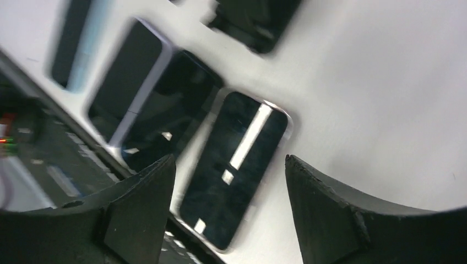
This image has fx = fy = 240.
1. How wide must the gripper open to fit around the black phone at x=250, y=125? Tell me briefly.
Side to side, the width of the black phone at x=250, y=125 is about 6.5 cm.
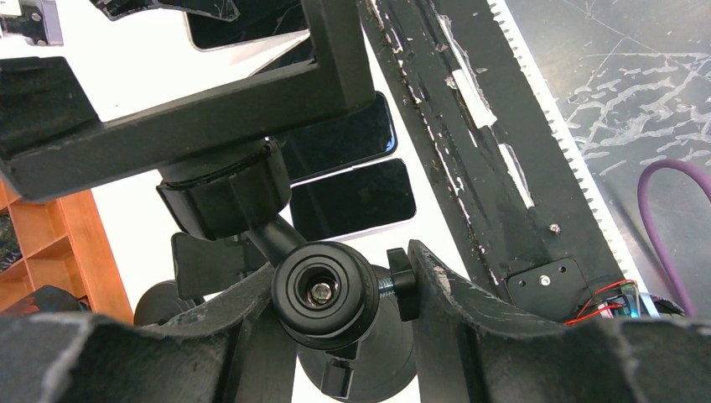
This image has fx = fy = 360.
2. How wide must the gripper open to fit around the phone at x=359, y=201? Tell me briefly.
Side to side, the width of the phone at x=359, y=201 is about 6.8 cm.
